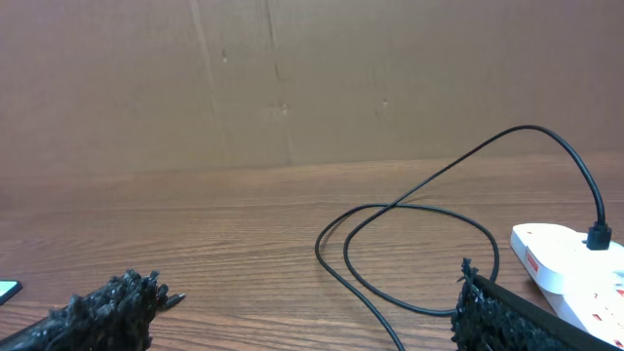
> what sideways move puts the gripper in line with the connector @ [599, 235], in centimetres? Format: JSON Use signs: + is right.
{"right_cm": 23.9}
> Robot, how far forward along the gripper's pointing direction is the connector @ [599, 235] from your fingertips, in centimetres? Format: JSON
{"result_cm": 14.5}
